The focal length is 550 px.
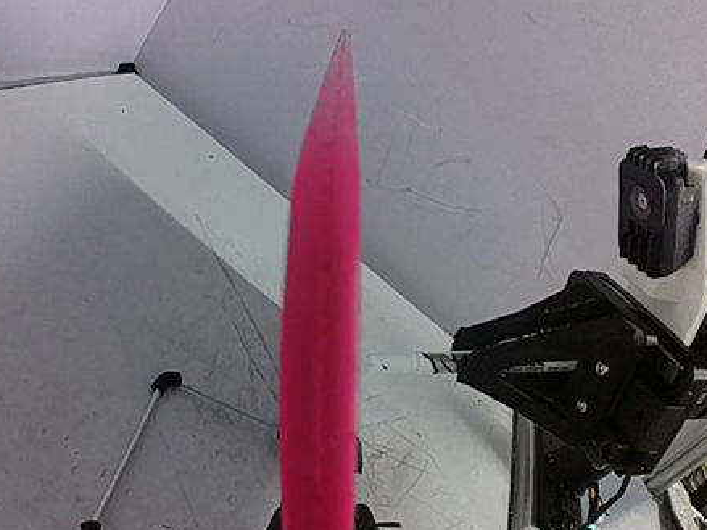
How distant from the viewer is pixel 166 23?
2.407 ft

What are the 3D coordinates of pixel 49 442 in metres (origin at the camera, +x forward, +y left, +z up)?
(0.281, 0.180, -0.108)

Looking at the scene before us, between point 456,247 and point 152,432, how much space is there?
1.579 ft

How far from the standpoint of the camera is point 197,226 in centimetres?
54.7

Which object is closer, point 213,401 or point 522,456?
point 213,401

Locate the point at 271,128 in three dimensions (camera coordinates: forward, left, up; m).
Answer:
(0.738, 0.113, 0.189)

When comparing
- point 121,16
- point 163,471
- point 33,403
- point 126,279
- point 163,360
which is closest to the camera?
point 33,403

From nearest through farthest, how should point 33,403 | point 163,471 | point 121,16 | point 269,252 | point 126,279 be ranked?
1. point 33,403
2. point 163,471
3. point 126,279
4. point 269,252
5. point 121,16

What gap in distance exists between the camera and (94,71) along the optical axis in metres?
0.692

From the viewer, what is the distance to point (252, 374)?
17.38 inches

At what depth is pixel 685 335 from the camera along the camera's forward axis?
0.232m

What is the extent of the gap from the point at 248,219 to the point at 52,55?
337 millimetres

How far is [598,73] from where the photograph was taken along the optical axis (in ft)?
1.946

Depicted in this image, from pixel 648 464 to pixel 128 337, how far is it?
1.150 feet

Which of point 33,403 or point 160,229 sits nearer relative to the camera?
point 33,403

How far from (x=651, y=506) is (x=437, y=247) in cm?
54.4

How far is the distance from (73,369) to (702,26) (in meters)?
0.738

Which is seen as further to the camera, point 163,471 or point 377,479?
point 377,479

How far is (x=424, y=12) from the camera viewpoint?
0.631 meters

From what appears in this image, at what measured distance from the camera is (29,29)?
0.517 m

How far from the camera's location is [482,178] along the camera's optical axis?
67.5 centimetres

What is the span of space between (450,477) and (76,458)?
1.157 feet

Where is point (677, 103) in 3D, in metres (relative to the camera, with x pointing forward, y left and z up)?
(0.572, -0.398, 0.192)
